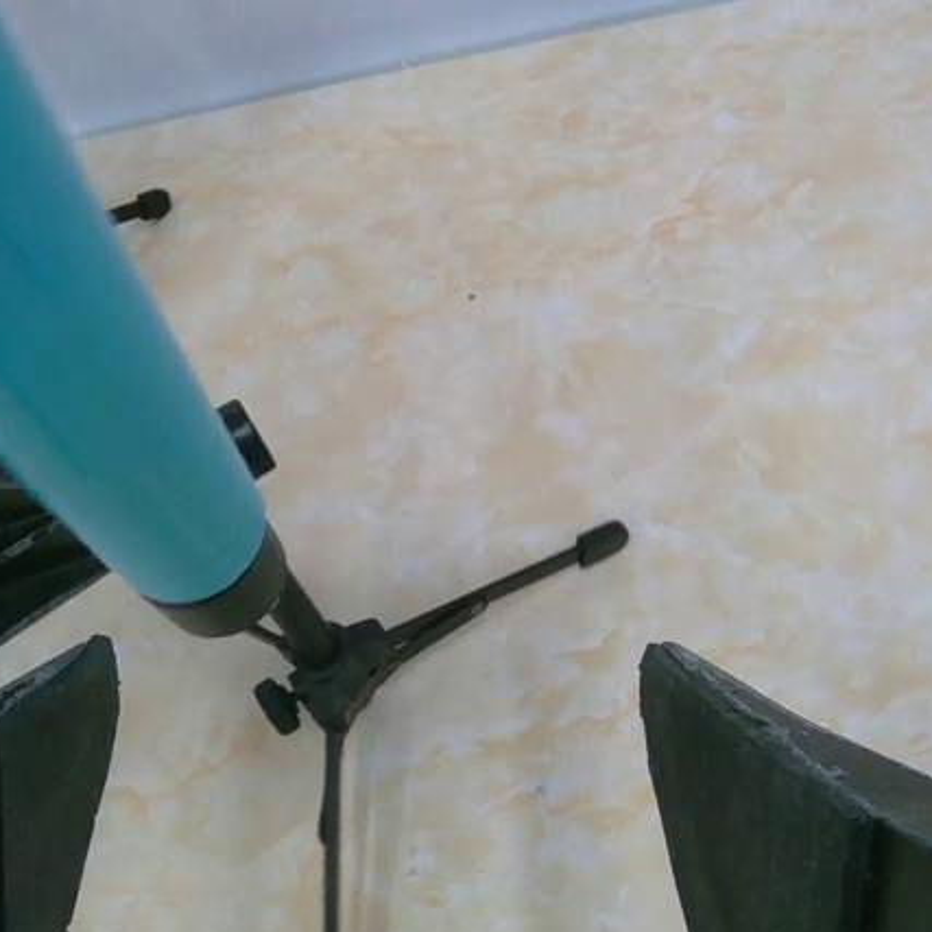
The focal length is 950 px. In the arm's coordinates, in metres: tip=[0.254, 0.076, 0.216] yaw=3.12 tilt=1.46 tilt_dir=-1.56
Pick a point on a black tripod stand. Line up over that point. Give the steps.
Black tripod stand: at (345, 655)
Going straight down, the gripper lands at: (547, 926)
Gap right in the picture ≈ -0.062 m
Gap up in the picture ≈ 0.091 m
Picture right, in the arm's axes = (cos(yaw), sin(yaw)) = (cos(3.12), sin(3.12)) = (-1.000, 0.022)
Picture up, in the arm's axes = (-sin(yaw), cos(yaw)) = (-0.022, -1.000)
Move = gap right * picture right + gap up * picture up = -0.062 * (-1.000, 0.022) + 0.091 * (-0.022, -1.000) = (0.060, -0.092) m
Target = tip + move = (0.254, 0.076) + (0.060, -0.092) = (0.314, -0.016) m
Length of the move = sqrt(0.060^2 + (-0.092)^2) = 0.110 m
Lined up before moving (within 0.02 m)? 0.110 >= 0.02, so no
